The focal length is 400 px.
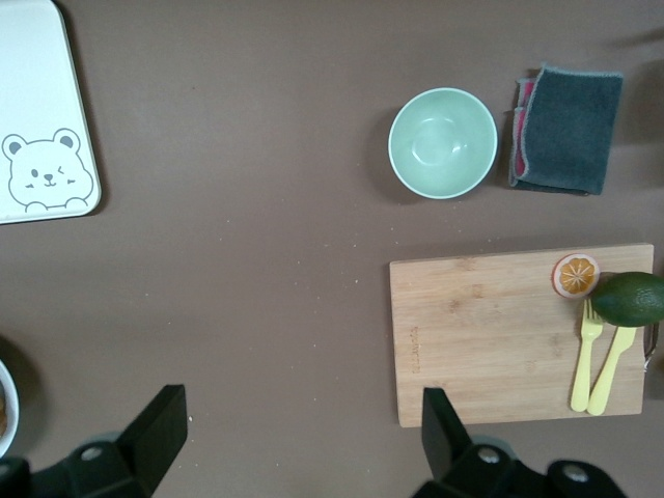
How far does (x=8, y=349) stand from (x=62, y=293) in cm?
12.8

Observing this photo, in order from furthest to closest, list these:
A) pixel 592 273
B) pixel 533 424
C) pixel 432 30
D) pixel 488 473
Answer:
pixel 533 424
pixel 592 273
pixel 432 30
pixel 488 473

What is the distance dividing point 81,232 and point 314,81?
14.57 inches

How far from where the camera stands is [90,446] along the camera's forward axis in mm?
107

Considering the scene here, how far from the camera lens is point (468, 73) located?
0.47m

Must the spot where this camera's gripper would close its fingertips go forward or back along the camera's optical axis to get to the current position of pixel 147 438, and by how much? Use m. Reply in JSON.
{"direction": "back", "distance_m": 0.045}

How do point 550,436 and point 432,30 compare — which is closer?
point 432,30

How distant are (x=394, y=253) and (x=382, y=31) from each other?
26.8 cm

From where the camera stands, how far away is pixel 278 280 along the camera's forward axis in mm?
537

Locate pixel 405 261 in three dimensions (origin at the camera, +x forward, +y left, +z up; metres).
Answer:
(0.515, -0.091, -0.014)

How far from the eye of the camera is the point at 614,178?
0.49 m

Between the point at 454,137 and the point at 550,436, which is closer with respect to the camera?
the point at 454,137

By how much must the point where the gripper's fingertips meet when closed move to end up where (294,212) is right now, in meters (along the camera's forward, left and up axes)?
(0.354, 0.041, 0.109)

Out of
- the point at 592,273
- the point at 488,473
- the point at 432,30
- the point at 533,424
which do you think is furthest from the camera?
the point at 533,424

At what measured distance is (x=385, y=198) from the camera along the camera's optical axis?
50.9 centimetres

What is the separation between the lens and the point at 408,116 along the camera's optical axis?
1.485 feet

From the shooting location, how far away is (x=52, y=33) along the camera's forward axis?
0.48 m

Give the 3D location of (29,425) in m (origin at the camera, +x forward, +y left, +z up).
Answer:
(0.604, 0.463, -0.266)

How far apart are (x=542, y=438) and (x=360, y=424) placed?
258 mm

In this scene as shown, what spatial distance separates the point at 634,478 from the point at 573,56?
1.915 feet

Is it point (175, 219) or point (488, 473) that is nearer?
point (488, 473)

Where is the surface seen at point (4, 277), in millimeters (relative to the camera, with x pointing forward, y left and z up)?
(557, 462, -38)

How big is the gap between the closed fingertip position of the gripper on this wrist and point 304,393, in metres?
0.43

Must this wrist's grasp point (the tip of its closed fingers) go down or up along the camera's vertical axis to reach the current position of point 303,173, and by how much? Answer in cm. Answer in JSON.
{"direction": "up", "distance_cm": 15.7}

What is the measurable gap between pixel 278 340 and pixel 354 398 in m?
0.14

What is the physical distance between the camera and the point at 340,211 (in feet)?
1.69

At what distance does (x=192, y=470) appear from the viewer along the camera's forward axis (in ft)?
1.99
